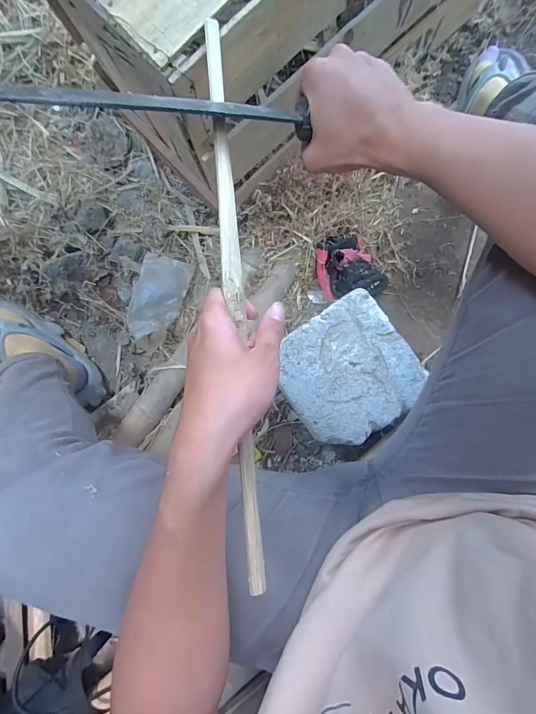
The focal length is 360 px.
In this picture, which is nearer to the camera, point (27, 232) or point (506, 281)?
point (506, 281)

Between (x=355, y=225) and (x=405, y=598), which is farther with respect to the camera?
(x=355, y=225)

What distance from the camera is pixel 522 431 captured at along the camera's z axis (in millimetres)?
295

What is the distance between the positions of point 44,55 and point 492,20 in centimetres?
85.2

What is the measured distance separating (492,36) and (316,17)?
0.48 m

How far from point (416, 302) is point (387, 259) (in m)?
0.09

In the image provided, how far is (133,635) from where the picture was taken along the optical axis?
24.9 centimetres

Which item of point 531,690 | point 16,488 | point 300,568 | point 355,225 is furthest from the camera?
point 355,225

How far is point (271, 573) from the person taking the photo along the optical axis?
33.5 centimetres

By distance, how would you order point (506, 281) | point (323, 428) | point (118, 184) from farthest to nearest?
point (118, 184) → point (323, 428) → point (506, 281)

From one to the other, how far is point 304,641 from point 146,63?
53.1 centimetres

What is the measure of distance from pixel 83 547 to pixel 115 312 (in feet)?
1.67

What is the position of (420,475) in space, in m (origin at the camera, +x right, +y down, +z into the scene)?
(0.159, 0.123, 0.369)

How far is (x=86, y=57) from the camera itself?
0.67 m

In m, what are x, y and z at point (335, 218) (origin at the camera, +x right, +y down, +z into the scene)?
(0.113, -0.233, 0.599)

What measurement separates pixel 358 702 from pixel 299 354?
1.277ft

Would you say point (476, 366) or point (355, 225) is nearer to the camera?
point (476, 366)

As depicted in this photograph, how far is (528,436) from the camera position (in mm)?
291

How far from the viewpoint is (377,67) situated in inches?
11.77

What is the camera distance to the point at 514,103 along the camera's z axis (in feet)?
1.50

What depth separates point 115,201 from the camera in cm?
70.0

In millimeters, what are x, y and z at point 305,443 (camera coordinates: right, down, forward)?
(67, 155, 635)

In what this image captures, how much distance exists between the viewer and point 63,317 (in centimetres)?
71.6
